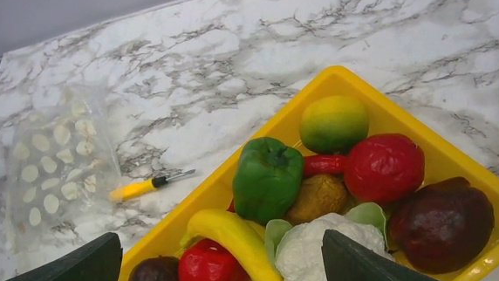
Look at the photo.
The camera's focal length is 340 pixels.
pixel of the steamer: No steamer visible.
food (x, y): <265, 179>
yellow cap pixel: Not in this picture.
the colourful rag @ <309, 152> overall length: Not found.
